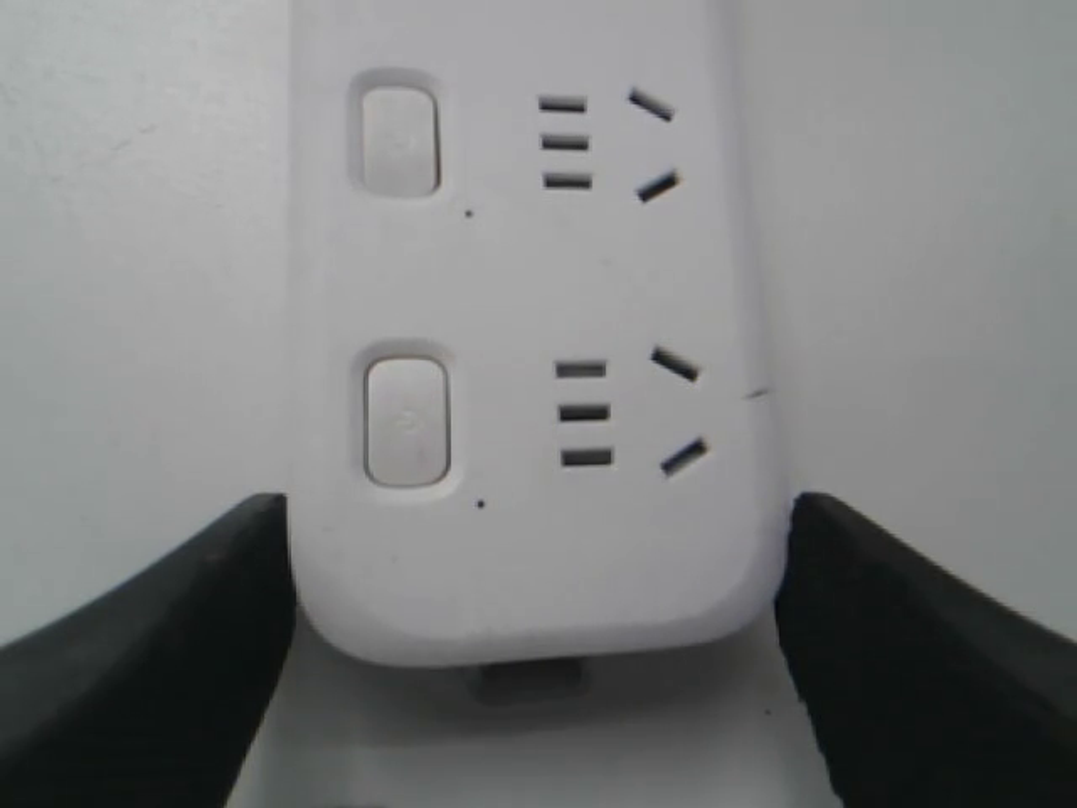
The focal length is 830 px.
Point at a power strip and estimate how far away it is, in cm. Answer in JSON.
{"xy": [535, 470], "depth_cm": 11.3}
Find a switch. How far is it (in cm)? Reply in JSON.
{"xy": [406, 388], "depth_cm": 11.4}
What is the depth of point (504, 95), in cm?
12.8
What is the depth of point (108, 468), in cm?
13.4
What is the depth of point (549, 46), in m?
0.131
